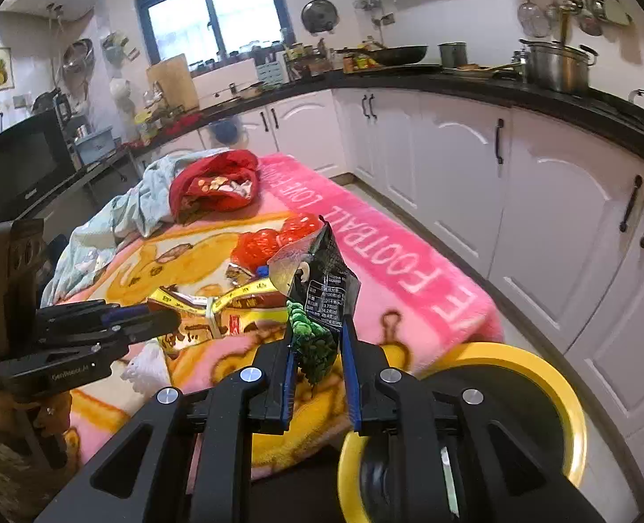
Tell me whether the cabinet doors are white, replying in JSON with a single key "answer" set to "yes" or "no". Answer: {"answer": "yes"}
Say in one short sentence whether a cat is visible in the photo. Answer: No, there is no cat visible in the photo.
Camera distance of the dark wrapper at (322, 284)? Answer: Around 13.1 centimetres.
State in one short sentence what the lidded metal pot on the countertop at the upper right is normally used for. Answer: It is normally used for cooking food on a stove.
How far is the spot at pixel (358, 276) from the dark wrapper at (322, 284)? Answer: Around 20.6 centimetres.
